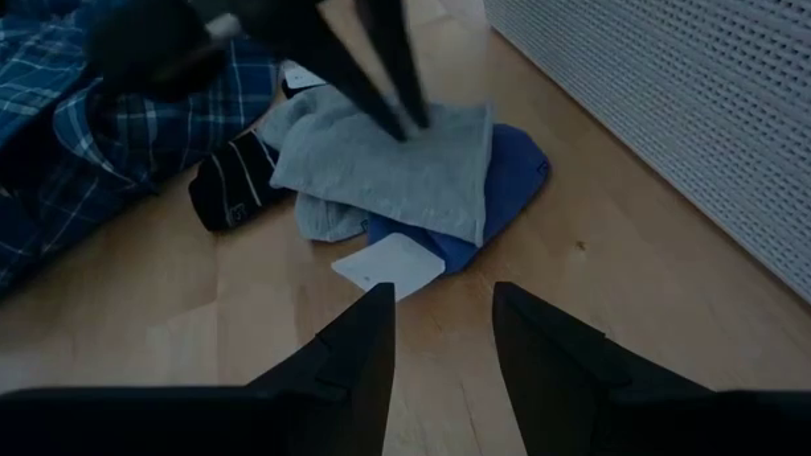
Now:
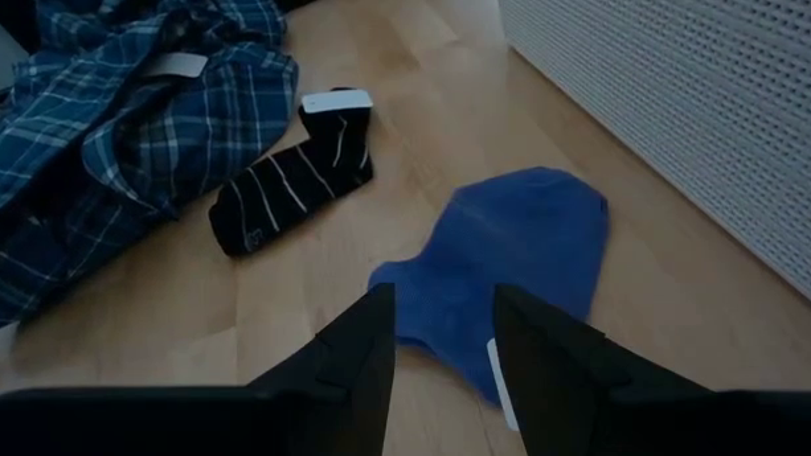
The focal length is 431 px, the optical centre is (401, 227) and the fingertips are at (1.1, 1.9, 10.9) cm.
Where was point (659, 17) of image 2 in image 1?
out of view
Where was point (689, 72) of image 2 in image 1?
[683, 57]
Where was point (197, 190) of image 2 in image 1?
[178, 165]
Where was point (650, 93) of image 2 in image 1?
[641, 79]
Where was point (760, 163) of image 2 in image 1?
[754, 155]
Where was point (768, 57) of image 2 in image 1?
[769, 42]
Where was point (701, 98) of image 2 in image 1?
[695, 86]
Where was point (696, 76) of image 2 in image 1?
[690, 62]
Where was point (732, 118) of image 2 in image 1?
[727, 107]
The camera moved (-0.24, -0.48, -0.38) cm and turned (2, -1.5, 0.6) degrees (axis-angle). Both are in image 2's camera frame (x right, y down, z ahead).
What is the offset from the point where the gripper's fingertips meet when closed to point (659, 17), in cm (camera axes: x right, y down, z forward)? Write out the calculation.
Same point in image 1: out of view, so can't triangulate
Depth by eye ≈ 18.7 cm
Right of the camera ≈ 11.4 cm
Down from the camera ≈ -9.2 cm
Offset = (right, down, depth) − fingertips = (11.4, -9.2, 18.7) − (1.1, 1.9, 10.9) = (10.3, -11.1, 7.8) cm
Between the fingers? no
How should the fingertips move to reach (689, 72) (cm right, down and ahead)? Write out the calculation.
Same point in image 1: (683, 57)
Lens distortion: small
With the camera's turn undone = (683, 57) rotated by (-2, 1.5, -0.6) degrees = (694, 68)
Shift in x = 694 − 689 = 5 px, too small to triangulate
Depth by eye ≈ 18.4 cm
Right of the camera ≈ 12.5 cm
Down from the camera ≈ -6.7 cm
Offset = (right, down, depth) − fingertips = (12.5, -6.7, 18.4) − (1.1, 1.9, 10.9) = (11.4, -8.6, 7.5) cm
Between the fingers? no
